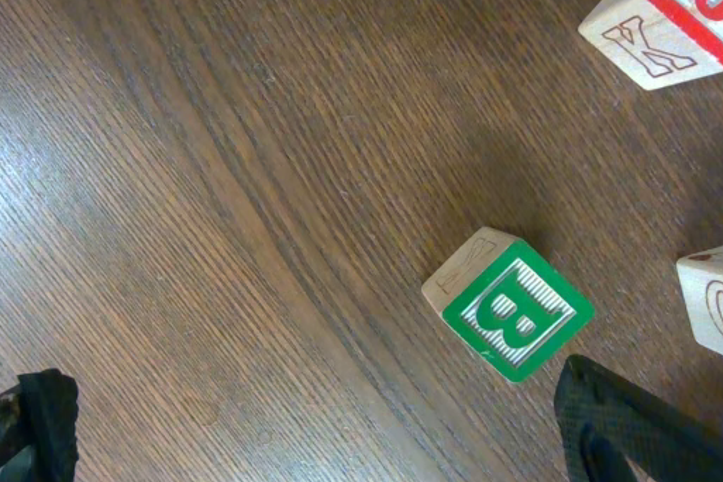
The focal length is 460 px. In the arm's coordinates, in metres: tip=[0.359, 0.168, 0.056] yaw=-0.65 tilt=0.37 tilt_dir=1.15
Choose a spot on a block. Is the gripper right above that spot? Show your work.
Block: pixel (496, 292)
Spot straight below the gripper: (321, 291)
Error right in the image: about 0.061 m
Error up in the image: about 0.007 m
Image right, in the arm's axes = (cos(yaw), sin(yaw)) = (cos(-0.65), sin(-0.65)) = (0.796, -0.605)
Image up, in the arm's axes = (-sin(yaw), cos(yaw)) = (0.605, 0.796)
Move = error right * image right + error up * image up = 0.061 * (0.796, -0.605) + 0.007 * (0.605, 0.796) = (0.053, -0.031) m
Target = tip + move = (0.359, 0.168) + (0.053, -0.031) = (0.412, 0.137) m
Length of the move = sqrt(0.053^2 + (-0.031)^2) = 0.061 m
Lined up (within 0.02 m)? 0.061 >= 0.02, so no
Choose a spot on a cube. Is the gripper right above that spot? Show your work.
Cube: pixel (713, 271)
Spot straight below the gripper: (321, 291)
Error right in the image: about 0.147 m
Error up in the image: about 0.013 m
Image right, in the arm's axes = (cos(yaw), sin(yaw)) = (cos(-0.65), sin(-0.65)) = (0.796, -0.605)
Image up, in the arm's axes = (-sin(yaw), cos(yaw)) = (0.605, 0.796)
Move = error right * image right + error up * image up = 0.147 * (0.796, -0.605) + 0.013 * (0.605, 0.796) = (0.125, -0.079) m
Target = tip + move = (0.359, 0.168) + (0.125, -0.079) = (0.484, 0.089) m
Length of the move = sqrt(0.125^2 + (-0.079)^2) = 0.148 m
Lined up (within 0.02 m)? 0.148 >= 0.02, so no
